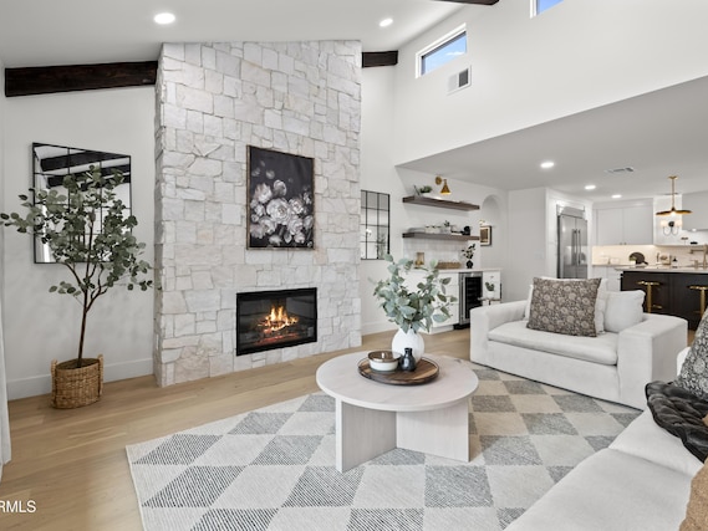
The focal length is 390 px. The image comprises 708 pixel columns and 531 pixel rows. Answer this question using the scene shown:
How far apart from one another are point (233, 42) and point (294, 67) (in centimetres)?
67

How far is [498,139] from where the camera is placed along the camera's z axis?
4.42 m

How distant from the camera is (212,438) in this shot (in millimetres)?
2317

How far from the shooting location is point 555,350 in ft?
10.4

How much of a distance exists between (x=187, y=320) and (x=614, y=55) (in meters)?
4.37

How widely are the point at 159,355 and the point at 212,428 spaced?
114 centimetres

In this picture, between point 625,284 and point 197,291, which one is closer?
point 197,291

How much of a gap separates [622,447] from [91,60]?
4241 mm

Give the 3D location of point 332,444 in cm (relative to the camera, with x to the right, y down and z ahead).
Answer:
(-13, 104, 225)

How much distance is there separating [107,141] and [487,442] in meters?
3.69

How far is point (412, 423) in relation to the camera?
2181mm

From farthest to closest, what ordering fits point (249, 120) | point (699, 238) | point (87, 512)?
point (699, 238) → point (249, 120) → point (87, 512)

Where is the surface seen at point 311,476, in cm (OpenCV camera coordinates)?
(-21, 106, 193)

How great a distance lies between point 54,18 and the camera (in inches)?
97.1

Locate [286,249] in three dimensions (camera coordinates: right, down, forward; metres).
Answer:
(-0.69, -0.17, 3.95)

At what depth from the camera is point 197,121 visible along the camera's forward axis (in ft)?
11.1

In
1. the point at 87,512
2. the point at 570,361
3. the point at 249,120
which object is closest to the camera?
the point at 87,512

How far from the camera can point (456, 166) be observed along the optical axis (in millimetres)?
5636

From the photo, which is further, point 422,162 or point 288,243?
point 422,162

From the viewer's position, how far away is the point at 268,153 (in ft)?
12.5

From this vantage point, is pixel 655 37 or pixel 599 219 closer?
pixel 655 37

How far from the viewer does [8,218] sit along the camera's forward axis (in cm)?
248

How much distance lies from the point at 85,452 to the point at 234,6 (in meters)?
3.14
